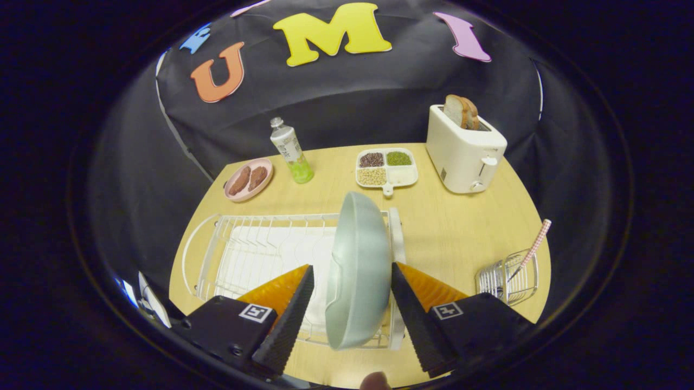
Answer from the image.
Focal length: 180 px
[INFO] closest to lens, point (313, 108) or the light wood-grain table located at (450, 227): The light wood-grain table located at (450, 227)
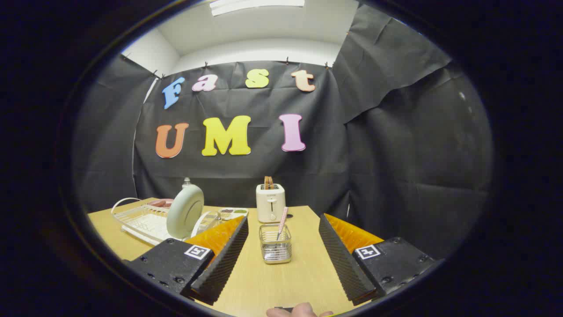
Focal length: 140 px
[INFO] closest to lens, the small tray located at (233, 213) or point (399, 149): Point (399, 149)
